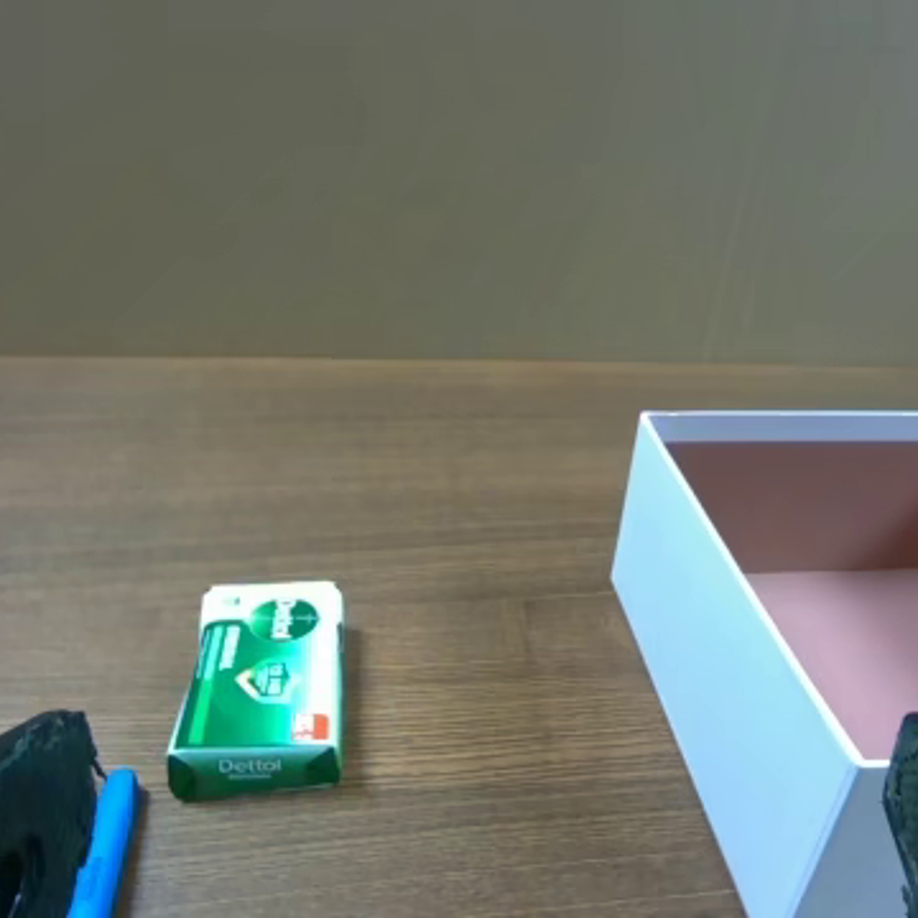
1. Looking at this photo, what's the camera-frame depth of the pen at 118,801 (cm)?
27.1 cm.
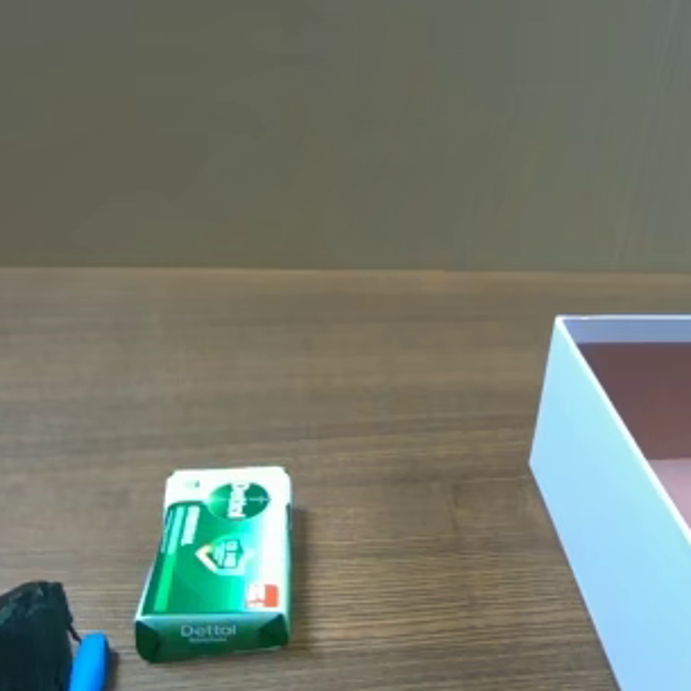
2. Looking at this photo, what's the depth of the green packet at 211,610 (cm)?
27.8 cm.
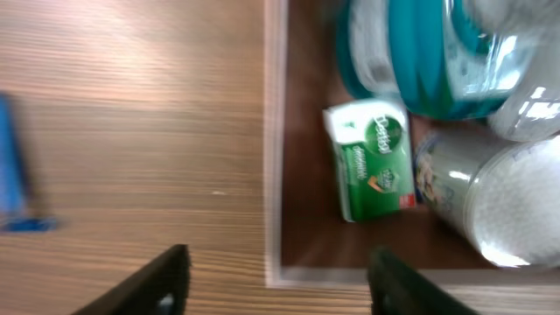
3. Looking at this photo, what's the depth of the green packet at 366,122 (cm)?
19.9 cm.
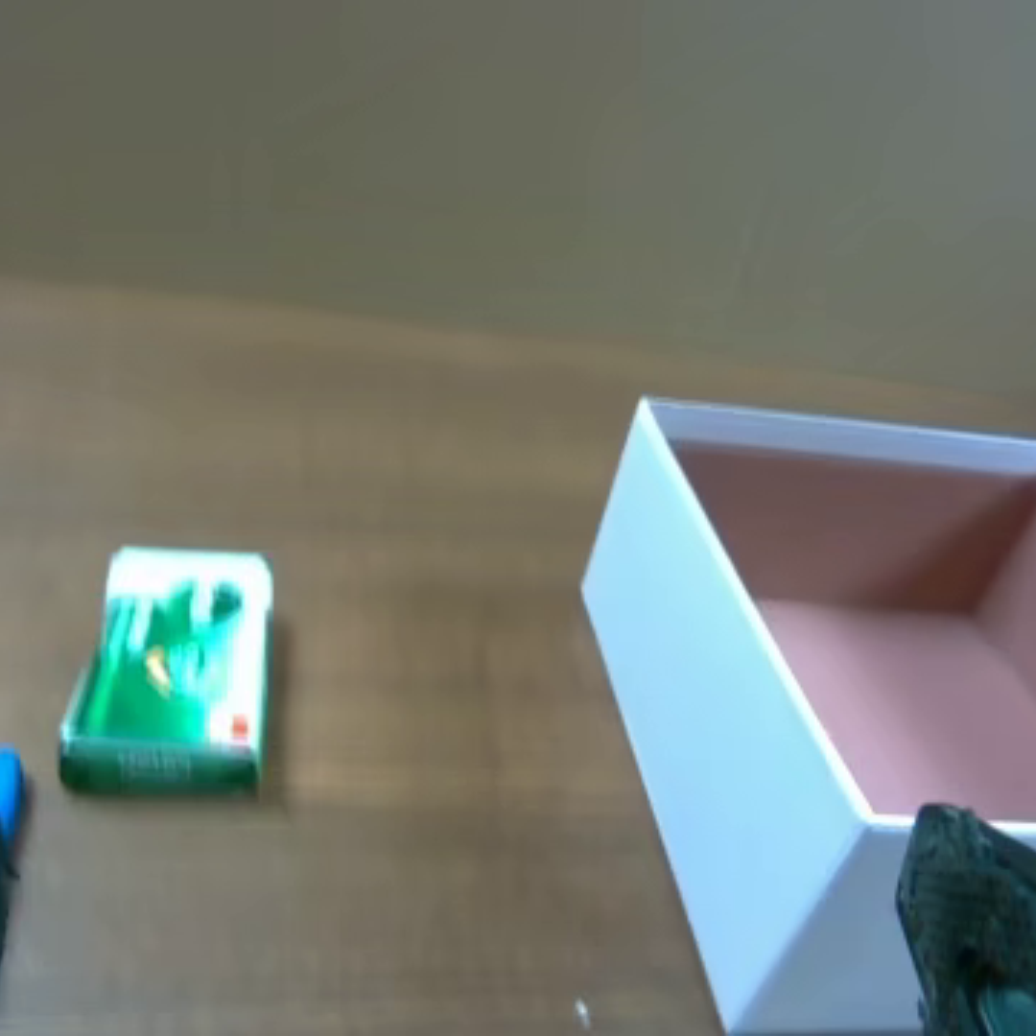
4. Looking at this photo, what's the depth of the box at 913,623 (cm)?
41.8 cm.
